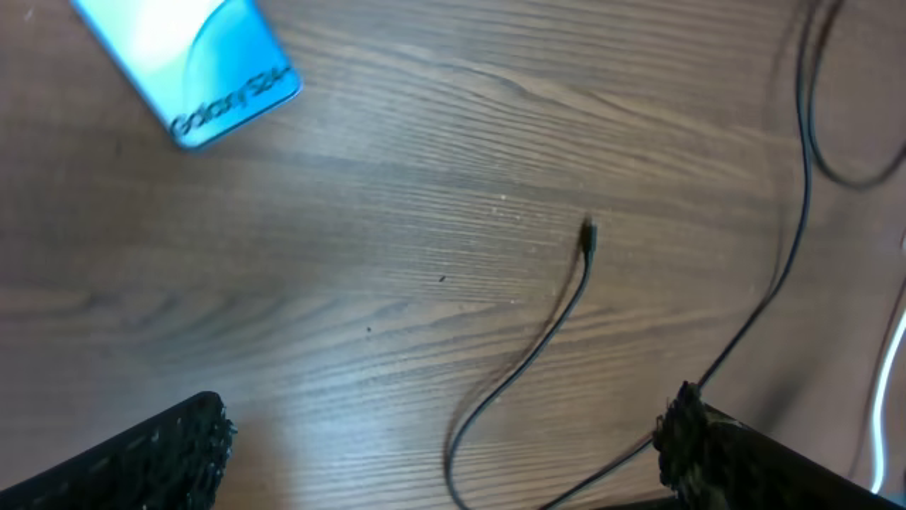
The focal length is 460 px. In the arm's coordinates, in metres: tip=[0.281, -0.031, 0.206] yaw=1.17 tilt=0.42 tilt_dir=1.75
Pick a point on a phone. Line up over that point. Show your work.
Phone: pixel (196, 51)
Where the gripper would land: (335, 233)
Gap right in the picture ≈ -0.067 m
Gap up in the picture ≈ 0.102 m
Picture right, in the arm's axes = (cos(yaw), sin(yaw)) = (cos(1.17), sin(1.17)) = (0.390, 0.921)
Picture up, in the arm's axes = (-sin(yaw), cos(yaw)) = (-0.921, 0.390)
Move = gap right × picture right + gap up × picture up = -0.067 × (0.390, 0.921) + 0.102 × (-0.921, 0.390) = (-0.120, -0.022) m
New position = tip + move = (0.281, -0.031) + (-0.120, -0.022) = (0.161, -0.053) m
Distance to move = √((-0.120)² + (-0.022)²) = 0.122 m
Lined up before the move (within 0.02 m)? 0.122 ≥ 0.02, so no
